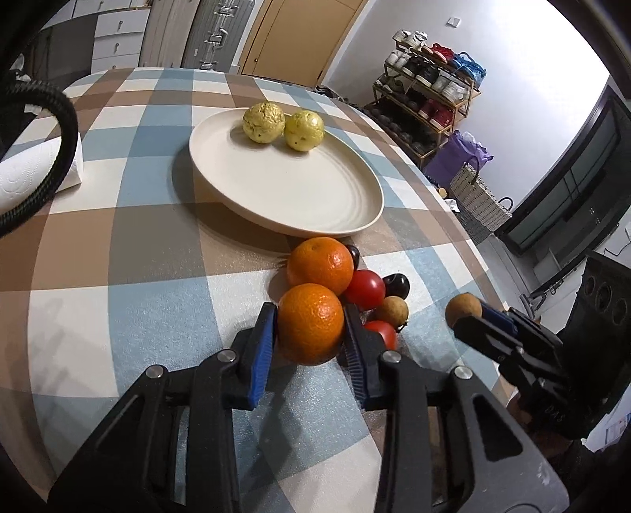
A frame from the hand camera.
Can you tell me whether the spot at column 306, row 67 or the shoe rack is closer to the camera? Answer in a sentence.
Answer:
Of the spot at column 306, row 67 and the shoe rack, nearest the camera position is the shoe rack.
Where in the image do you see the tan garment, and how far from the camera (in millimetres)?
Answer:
The camera can't see the tan garment from here.
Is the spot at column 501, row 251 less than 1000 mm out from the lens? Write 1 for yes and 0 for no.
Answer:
0
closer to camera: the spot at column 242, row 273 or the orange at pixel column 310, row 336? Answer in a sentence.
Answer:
Comparing how far the spot at column 242, row 273 and the orange at pixel column 310, row 336 are from the camera, the nearer is the orange at pixel column 310, row 336.
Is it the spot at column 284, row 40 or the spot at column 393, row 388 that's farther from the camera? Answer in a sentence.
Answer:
Ranking the spot at column 284, row 40 and the spot at column 393, row 388 by depth, the farther comes out as the spot at column 284, row 40.
